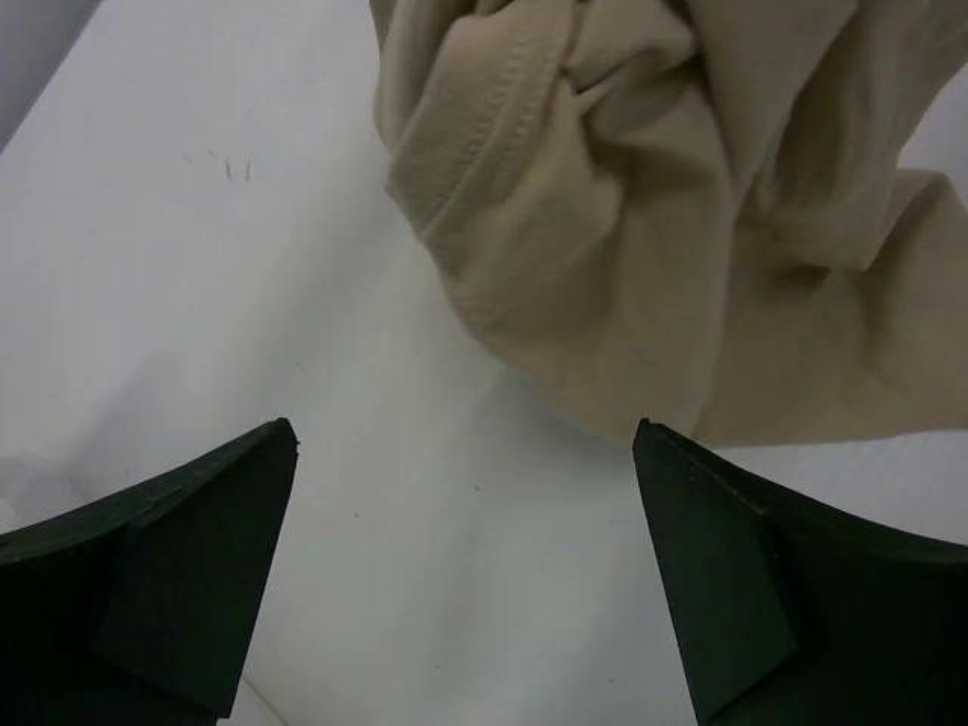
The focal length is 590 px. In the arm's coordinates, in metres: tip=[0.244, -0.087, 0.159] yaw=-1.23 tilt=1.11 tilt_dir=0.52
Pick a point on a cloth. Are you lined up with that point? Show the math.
Cloth: pixel (654, 192)
Spot straight below the gripper: (586, 462)
Error right in the picture ≈ 0.050 m
Error up in the picture ≈ 0.063 m
Picture right, in the arm's axes = (cos(yaw), sin(yaw)) = (cos(-1.23), sin(-1.23)) = (0.334, -0.942)
Picture up, in the arm's axes = (-sin(yaw), cos(yaw)) = (0.942, 0.334)
Move = error right × picture right + error up × picture up = 0.050 × (0.334, -0.942) + 0.063 × (0.942, 0.334) = (0.076, -0.026) m
Target = tip + move = (0.244, -0.087) + (0.076, -0.026) = (0.320, -0.113) m
Length of the move = √(0.076² + (-0.026)²) = 0.080 m
Lined up (within 0.02 m)? 0.080 ≥ 0.02, so no
